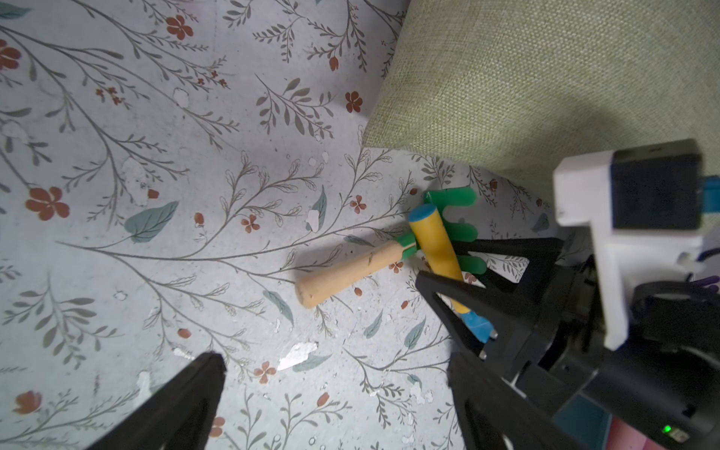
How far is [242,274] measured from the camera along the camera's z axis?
0.588 ft

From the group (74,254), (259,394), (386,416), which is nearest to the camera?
(74,254)

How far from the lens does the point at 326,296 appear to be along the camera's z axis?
0.186 metres

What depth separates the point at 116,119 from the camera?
152 millimetres

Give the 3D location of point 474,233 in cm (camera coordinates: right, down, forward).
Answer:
(11.8, 0.9, 22.3)

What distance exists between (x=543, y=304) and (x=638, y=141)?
11.4 cm

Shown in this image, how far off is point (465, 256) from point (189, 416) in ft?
0.711

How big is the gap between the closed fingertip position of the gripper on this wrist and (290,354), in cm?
11.3

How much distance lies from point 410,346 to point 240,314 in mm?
150

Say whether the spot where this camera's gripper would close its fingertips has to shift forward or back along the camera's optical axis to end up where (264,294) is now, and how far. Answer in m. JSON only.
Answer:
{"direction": "forward", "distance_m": 0.090}

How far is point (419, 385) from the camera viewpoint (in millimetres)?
234

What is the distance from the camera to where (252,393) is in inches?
7.18

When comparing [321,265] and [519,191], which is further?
[519,191]

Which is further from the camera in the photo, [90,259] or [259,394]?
[259,394]

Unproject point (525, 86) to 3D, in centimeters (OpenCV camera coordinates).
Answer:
(10.2, -7.1, 13.8)

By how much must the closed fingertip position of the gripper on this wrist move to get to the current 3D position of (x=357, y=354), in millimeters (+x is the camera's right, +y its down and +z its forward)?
(13, 53, 116)

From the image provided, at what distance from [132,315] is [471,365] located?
18.8 centimetres

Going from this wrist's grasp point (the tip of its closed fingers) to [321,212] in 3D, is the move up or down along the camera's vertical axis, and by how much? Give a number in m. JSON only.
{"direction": "up", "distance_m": 0.058}

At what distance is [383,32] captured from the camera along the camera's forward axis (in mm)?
218

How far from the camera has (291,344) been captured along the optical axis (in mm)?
192

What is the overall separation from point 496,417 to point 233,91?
0.208 metres

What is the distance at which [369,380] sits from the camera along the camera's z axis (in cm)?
21.6

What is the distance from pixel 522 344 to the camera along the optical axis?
140 millimetres

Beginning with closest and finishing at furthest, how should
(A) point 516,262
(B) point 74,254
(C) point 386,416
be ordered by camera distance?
(B) point 74,254 → (C) point 386,416 → (A) point 516,262

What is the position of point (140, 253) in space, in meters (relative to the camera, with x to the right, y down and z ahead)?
(-0.126, 0.018, 0.158)

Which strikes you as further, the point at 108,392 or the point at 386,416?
the point at 386,416

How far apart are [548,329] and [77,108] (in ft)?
0.951
